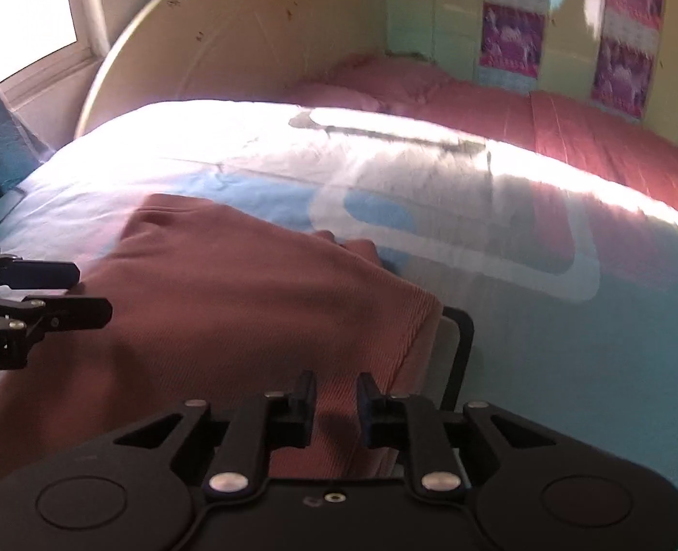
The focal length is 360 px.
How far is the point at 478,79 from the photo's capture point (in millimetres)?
2073

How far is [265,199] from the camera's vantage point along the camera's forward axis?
31.9 centimetres

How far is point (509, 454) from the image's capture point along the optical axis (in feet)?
0.199

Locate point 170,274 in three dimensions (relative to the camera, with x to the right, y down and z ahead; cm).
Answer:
(-10.5, -0.2, 20.8)

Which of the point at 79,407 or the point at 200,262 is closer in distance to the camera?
the point at 79,407

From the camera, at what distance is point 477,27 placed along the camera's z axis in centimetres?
182.9

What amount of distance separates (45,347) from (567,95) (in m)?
2.718

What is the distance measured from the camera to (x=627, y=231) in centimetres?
29.7

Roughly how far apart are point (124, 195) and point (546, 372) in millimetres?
423

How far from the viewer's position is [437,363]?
0.646ft

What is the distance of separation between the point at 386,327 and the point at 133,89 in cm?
88.6

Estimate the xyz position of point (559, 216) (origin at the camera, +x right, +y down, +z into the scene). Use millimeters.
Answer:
(219, -62, 308)

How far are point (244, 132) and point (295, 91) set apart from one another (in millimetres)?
973

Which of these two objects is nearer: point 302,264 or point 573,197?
point 302,264

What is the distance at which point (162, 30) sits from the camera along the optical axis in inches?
27.23

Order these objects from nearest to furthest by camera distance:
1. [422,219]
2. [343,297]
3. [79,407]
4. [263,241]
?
[79,407], [343,297], [263,241], [422,219]

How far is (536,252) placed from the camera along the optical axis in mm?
265

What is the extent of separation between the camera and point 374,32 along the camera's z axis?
1883 millimetres

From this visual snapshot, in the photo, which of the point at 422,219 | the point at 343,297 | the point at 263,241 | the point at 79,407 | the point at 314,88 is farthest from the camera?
the point at 314,88

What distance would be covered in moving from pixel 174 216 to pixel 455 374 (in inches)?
8.74

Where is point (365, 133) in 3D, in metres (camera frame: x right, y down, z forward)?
(0.032, -0.178, 0.426)

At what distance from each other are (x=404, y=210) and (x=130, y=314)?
22.5 cm

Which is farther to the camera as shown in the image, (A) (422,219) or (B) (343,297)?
(A) (422,219)
